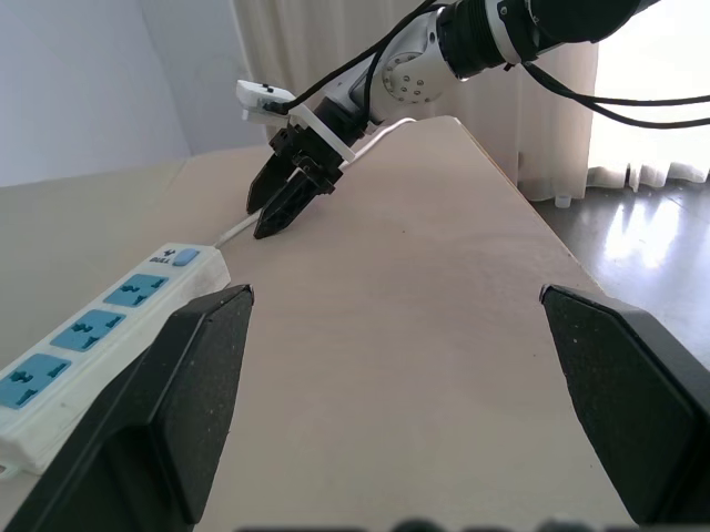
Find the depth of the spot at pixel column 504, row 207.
40.3 centimetres.

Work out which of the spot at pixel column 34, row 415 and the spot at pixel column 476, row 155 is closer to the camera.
The spot at pixel column 34, row 415.

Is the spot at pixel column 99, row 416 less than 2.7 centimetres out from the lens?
No.

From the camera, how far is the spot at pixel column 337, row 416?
24.0 centimetres.

